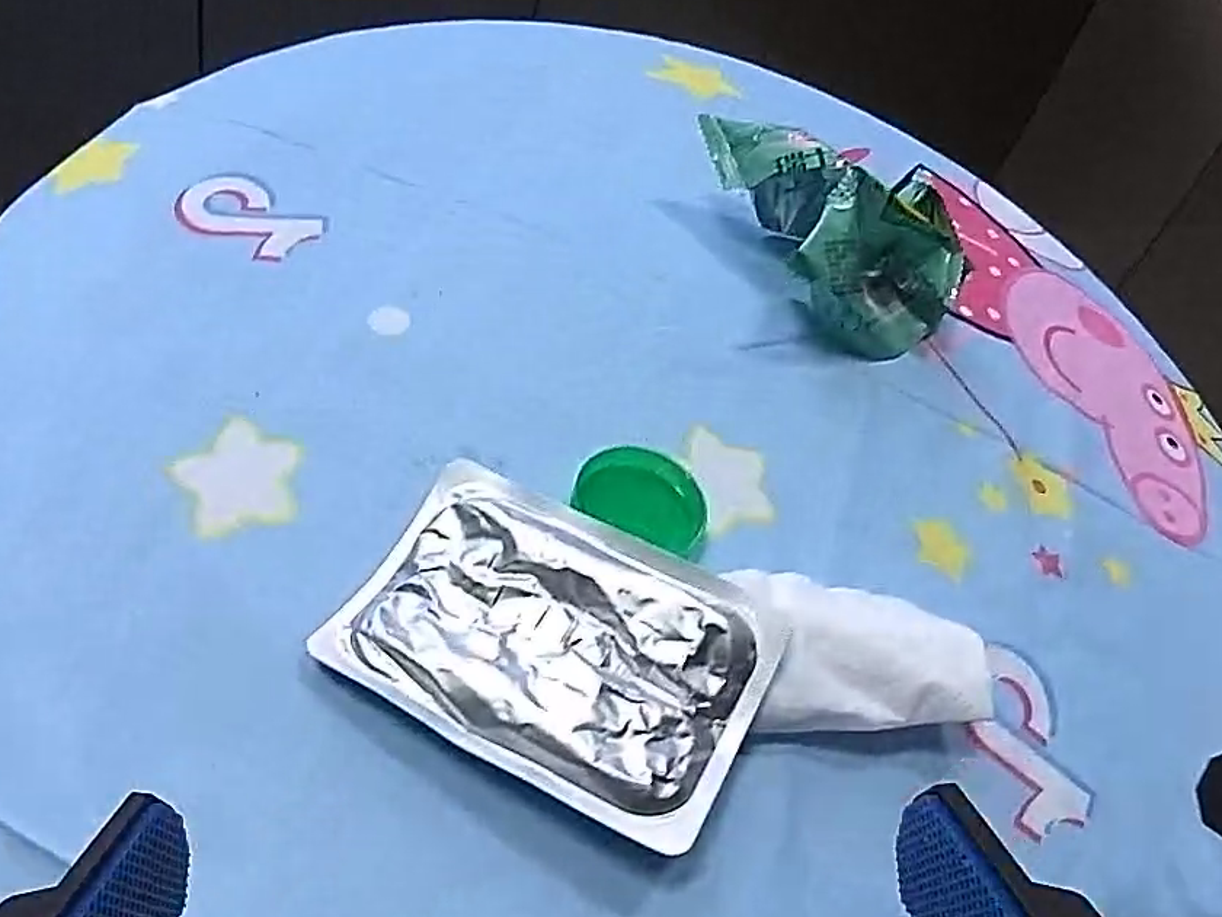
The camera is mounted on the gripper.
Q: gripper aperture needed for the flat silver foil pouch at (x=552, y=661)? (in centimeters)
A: A grasp on the flat silver foil pouch at (x=552, y=661) requires a jaw opening of about 6.3 cm.
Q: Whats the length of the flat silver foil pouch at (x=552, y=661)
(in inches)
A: The length of the flat silver foil pouch at (x=552, y=661) is about 3.8 in.
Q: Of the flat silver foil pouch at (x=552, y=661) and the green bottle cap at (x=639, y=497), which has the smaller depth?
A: Of the two, the flat silver foil pouch at (x=552, y=661) and the green bottle cap at (x=639, y=497), the one nearest the camera is the flat silver foil pouch.
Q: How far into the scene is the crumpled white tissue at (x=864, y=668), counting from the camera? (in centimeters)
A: In this image, the depth of the crumpled white tissue at (x=864, y=668) is roughly 21.4 cm.
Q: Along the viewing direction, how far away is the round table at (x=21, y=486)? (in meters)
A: Relative to the camera, the round table at (x=21, y=486) sits at a depth of 0.210 m.
